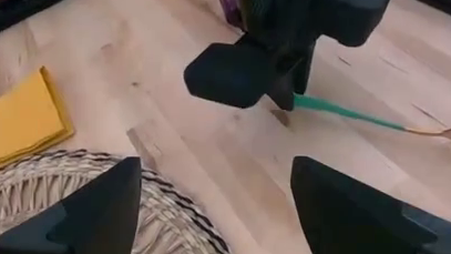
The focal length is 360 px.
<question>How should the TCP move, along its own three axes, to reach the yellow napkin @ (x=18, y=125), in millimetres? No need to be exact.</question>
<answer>200 mm left, 110 mm down, 285 mm forward</answer>
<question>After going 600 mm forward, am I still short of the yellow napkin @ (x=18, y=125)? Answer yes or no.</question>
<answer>no</answer>
